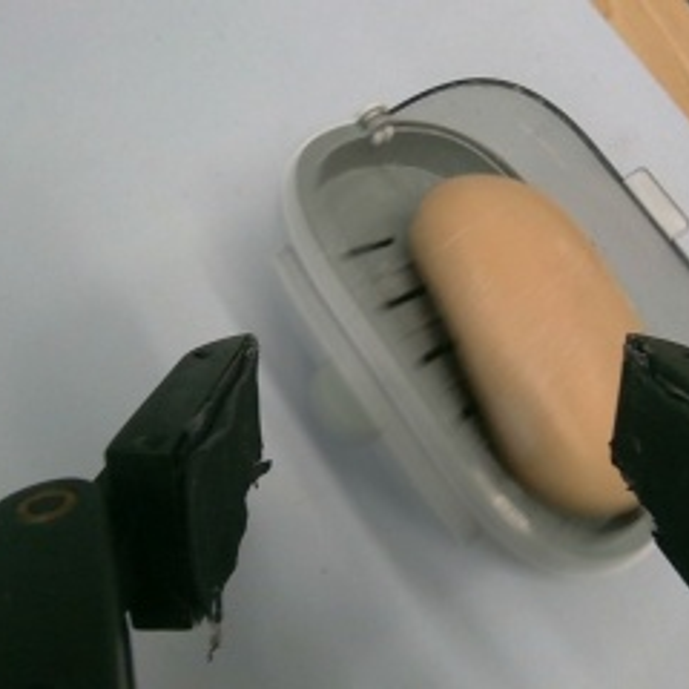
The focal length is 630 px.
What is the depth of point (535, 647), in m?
0.174
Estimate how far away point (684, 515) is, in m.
0.080
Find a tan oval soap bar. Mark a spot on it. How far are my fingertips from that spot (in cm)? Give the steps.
Where the fingertips would meet: pixel (435, 380), depth ≈ 11.2 cm
Tan oval soap bar: pixel (529, 294), depth ≈ 15.7 cm
Forward = object depth - fingertip depth = 15.7 - 11.2 = 4.5 cm
Right of the fingertips ≈ 2.7 cm
Down from the fingertips ≈ -1.9 cm
Total distance = √(forward² + right² + down²) = √(4.5² + 2.7² + (-1.9)²) = 5.6 cm
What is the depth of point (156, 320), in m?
0.190
